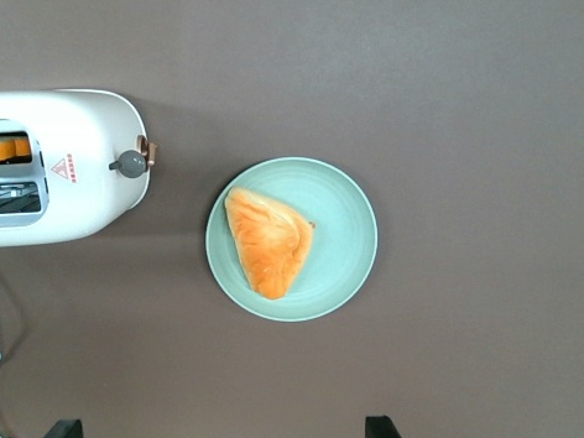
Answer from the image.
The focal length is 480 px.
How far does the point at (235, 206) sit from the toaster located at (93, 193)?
Around 16.9 cm, point to point.
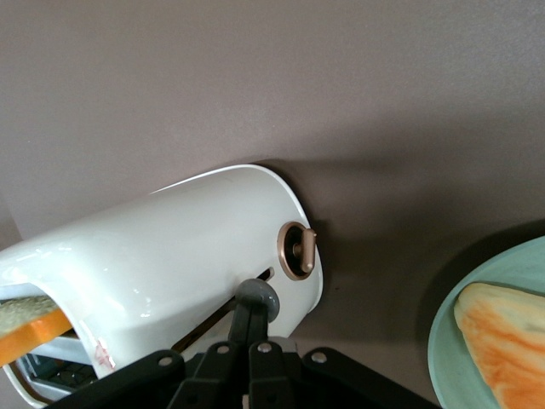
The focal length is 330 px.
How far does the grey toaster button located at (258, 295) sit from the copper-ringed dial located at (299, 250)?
Around 6.6 cm, point to point.
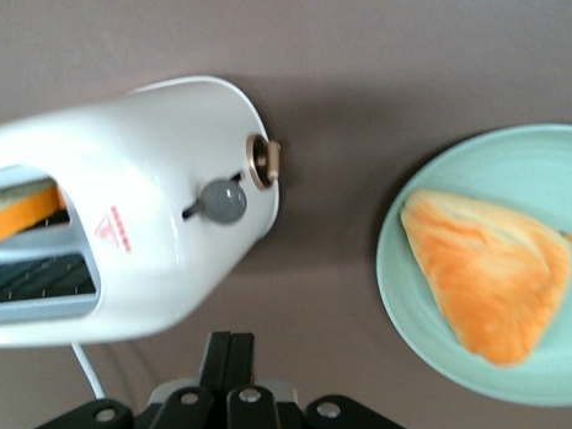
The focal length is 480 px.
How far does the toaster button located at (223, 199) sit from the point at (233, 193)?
Around 0.6 cm, point to point.
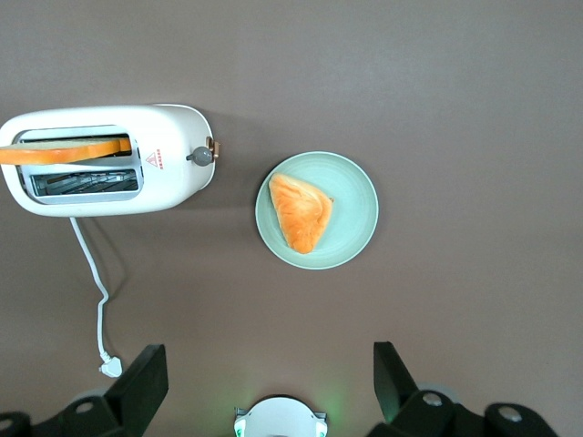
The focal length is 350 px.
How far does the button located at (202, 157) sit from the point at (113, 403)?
Around 35.8 cm, point to point.
